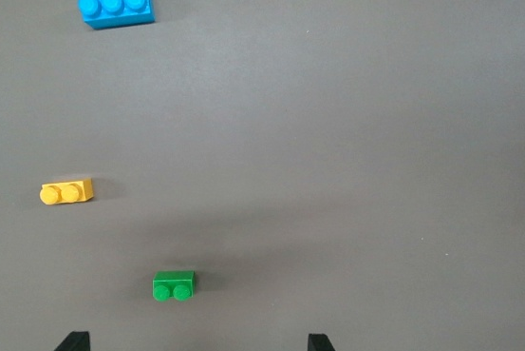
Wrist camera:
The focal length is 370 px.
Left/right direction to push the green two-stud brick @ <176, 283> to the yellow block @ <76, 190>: left.
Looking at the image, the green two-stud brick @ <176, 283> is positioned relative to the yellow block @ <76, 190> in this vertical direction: down.
